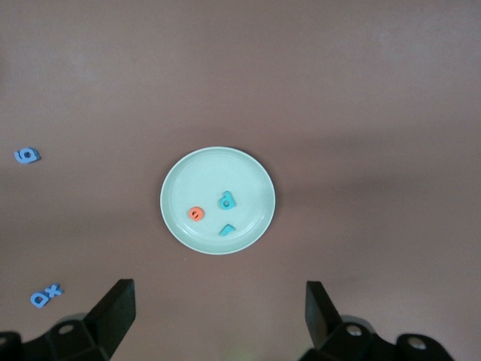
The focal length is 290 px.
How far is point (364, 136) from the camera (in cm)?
50.7
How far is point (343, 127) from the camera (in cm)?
50.1
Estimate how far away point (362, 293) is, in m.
0.60
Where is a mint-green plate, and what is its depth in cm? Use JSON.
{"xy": [209, 172], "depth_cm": 50.8}
